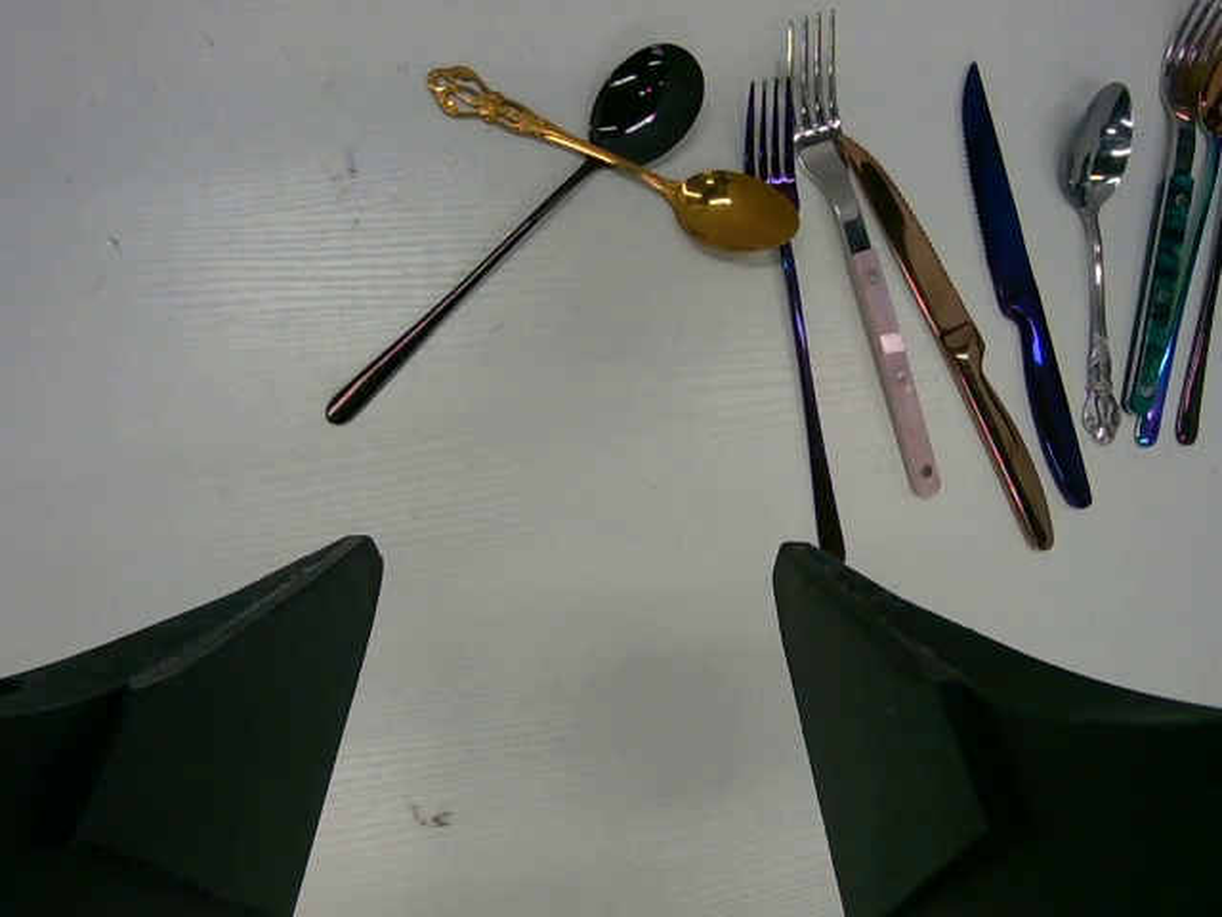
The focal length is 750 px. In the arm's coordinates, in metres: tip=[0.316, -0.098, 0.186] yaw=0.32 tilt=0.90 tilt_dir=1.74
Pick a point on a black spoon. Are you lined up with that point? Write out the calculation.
Black spoon: pixel (648, 98)
Going straight down, the gripper lands at: (516, 512)
Error right in the image ~ 0.051 m
Error up in the image ~ 0.169 m
Image right, in the arm's axes = (cos(yaw), sin(yaw)) = (cos(0.32), sin(0.32)) = (0.949, 0.315)
Image up, in the arm's axes = (-sin(yaw), cos(yaw)) = (-0.315, 0.949)
Move = error right * image right + error up * image up = 0.051 * (0.949, 0.315) + 0.169 * (-0.315, 0.949) = (-0.005, 0.176) m
Target = tip + move = (0.316, -0.098) + (-0.005, 0.176) = (0.311, 0.078) m
Distance to move = sqrt((-0.005)**2 + 0.176**2) = 0.176 m
Lined up (within 0.02 m)? 0.176 >= 0.02, so no
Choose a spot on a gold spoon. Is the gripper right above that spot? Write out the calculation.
Gold spoon: pixel (736, 209)
Going straight down, the gripper lands at: (516, 512)
Error right in the image ~ 0.089 m
Error up in the image ~ 0.126 m
Image right, in the arm's axes = (cos(yaw), sin(yaw)) = (cos(0.32), sin(0.32)) = (0.949, 0.315)
Image up, in the arm's axes = (-sin(yaw), cos(yaw)) = (-0.315, 0.949)
Move = error right * image right + error up * image up = 0.089 * (0.949, 0.315) + 0.126 * (-0.315, 0.949) = (0.045, 0.148) m
Target = tip + move = (0.316, -0.098) + (0.045, 0.148) = (0.361, 0.050) m
Distance to move = sqrt(0.045**2 + 0.148**2) = 0.155 m
Lined up (within 0.02 m)? 0.155 >= 0.02, so no
